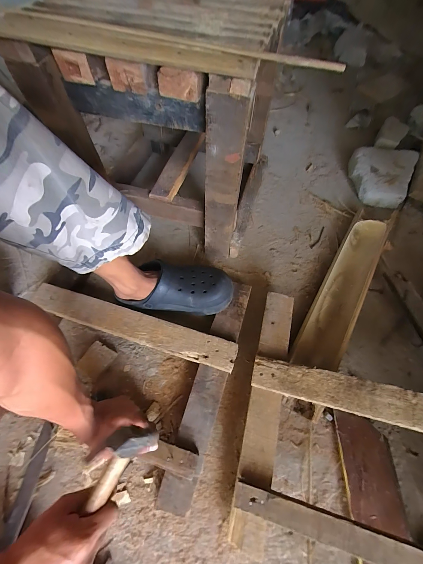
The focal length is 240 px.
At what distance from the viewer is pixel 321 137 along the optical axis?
0.932m

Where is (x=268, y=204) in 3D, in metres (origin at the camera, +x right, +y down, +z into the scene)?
(0.179, -0.244, 0.751)

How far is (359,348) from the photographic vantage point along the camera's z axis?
1.796ft

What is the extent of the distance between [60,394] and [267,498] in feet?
1.122

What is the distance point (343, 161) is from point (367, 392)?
0.795m

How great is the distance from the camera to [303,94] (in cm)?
108.9

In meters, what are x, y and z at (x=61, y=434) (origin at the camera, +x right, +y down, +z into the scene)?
(-0.281, 0.286, 0.449)

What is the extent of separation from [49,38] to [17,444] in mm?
655

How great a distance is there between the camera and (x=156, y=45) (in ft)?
1.067

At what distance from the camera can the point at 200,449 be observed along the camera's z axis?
0.425 meters

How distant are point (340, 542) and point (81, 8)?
858 mm

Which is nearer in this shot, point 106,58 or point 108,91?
point 106,58

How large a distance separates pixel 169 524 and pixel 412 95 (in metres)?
1.630

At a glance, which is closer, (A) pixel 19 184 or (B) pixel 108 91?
(A) pixel 19 184

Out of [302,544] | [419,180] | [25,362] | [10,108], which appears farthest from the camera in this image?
[419,180]

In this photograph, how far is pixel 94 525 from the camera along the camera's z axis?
27.6cm

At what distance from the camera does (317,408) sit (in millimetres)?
433

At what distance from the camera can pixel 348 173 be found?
805 mm

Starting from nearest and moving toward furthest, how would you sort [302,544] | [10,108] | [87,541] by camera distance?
[10,108] < [87,541] < [302,544]

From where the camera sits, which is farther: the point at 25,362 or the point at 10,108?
the point at 25,362

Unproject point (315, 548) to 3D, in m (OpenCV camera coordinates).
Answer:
(0.173, 0.440, 0.397)

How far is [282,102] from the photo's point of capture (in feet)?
3.283

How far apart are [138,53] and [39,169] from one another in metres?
0.220
